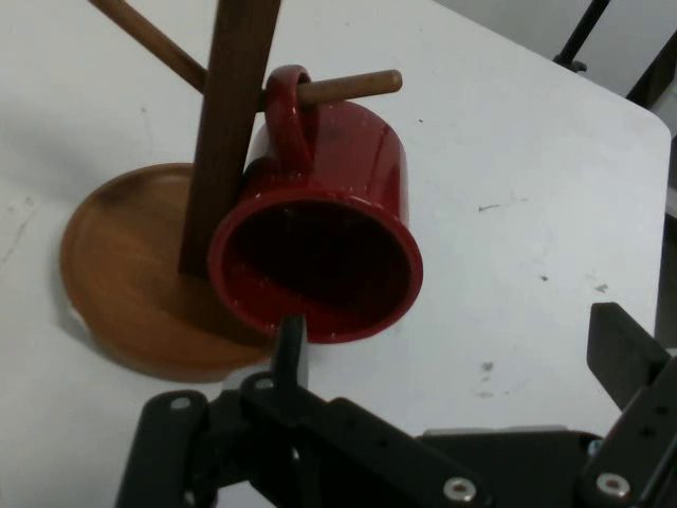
How far away does the surface at (435, 189) sit from the point where this was shot?
a) 8.7 cm
b) 27.6 cm
c) 49.1 cm
d) 15.5 cm
Answer: c) 49.1 cm
Is the red mug seen at (324, 234) less than 20 cm from the camera?
a) No
b) Yes
Answer: a) No
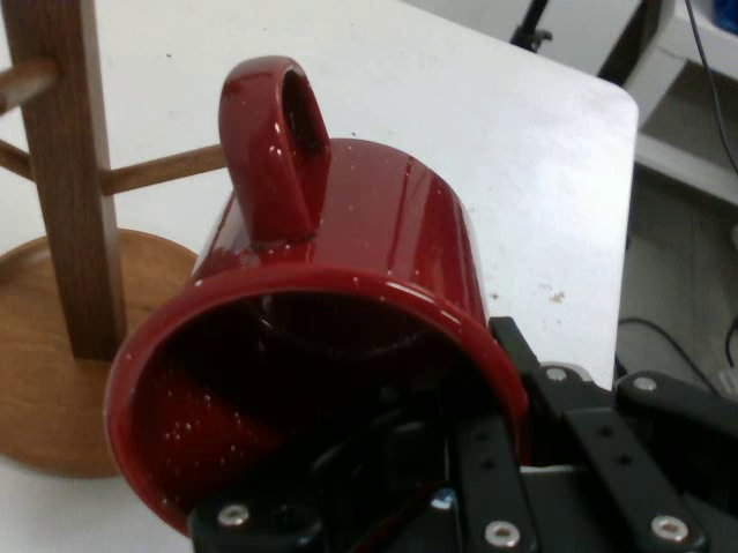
How far away does the surface at (225, 284) sit from the point where this was shot?
a) 25.6 cm
b) 18.2 cm
c) 36.1 cm
d) 12.9 cm
Answer: d) 12.9 cm
Is the surface at (56, 520) less than 14 cm from the camera?
a) Yes
b) No
Answer: b) No
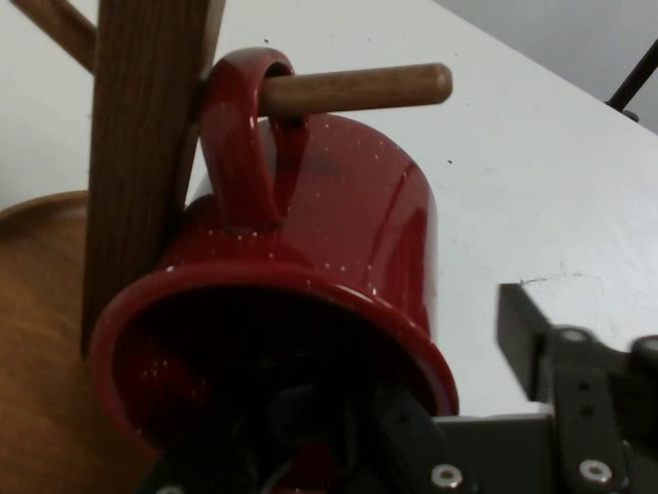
How far away does the red mug seen at (338, 238) sit from the point where this was shot?
a) 15.3 cm
b) 7.4 cm
Answer: a) 15.3 cm
Is the surface at (67, 114) less than 50 cm from the camera?
a) Yes
b) No
Answer: a) Yes
